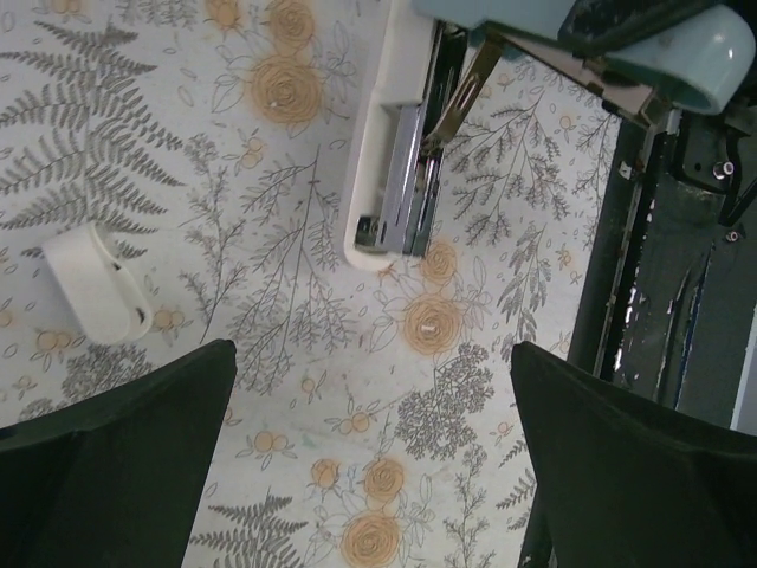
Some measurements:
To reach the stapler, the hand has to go right.
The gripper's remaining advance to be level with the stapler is 24 mm.
